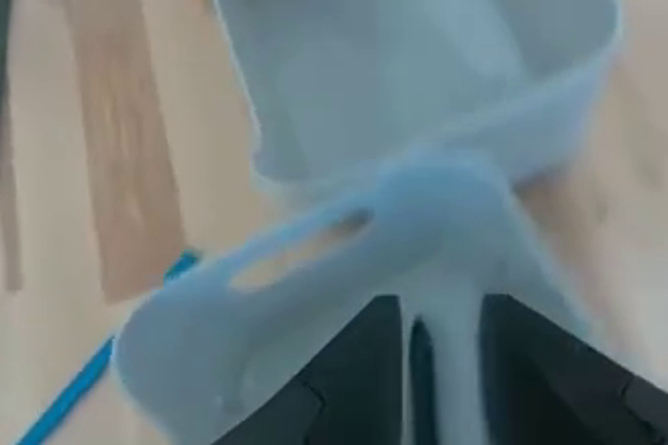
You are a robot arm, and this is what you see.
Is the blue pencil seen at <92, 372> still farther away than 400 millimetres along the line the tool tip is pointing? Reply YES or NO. NO
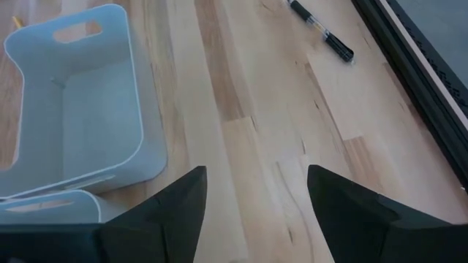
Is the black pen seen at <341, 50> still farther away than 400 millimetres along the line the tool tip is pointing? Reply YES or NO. NO
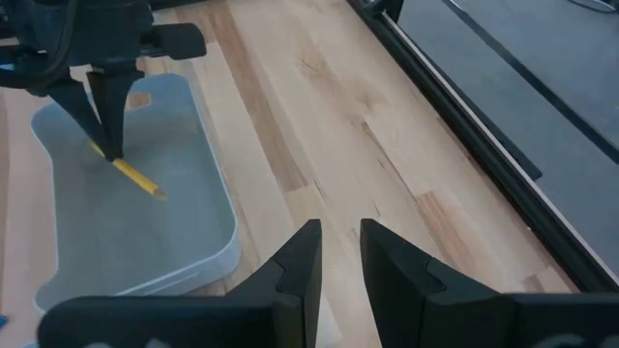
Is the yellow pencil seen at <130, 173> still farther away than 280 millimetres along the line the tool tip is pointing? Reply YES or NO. NO
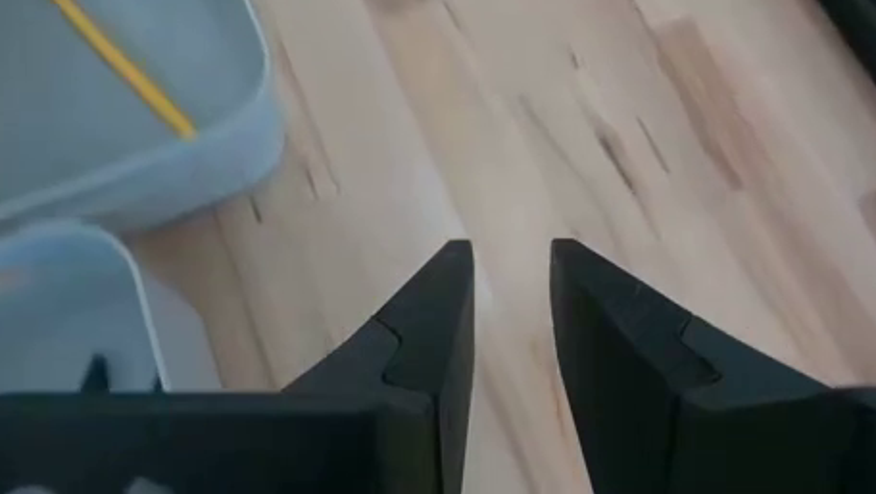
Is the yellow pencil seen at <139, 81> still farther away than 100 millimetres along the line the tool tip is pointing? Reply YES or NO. YES
